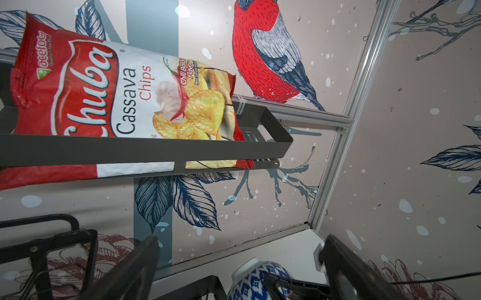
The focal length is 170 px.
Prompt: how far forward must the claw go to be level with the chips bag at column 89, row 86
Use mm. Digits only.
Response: 149

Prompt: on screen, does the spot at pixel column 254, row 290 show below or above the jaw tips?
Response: below

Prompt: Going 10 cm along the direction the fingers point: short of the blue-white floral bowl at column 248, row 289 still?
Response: no

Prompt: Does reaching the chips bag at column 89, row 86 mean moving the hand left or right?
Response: left

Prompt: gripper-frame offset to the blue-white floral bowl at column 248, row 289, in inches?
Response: 0.5 to the right, 6.3 down and 2.2 forward

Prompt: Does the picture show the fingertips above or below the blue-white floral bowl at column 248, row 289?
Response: above

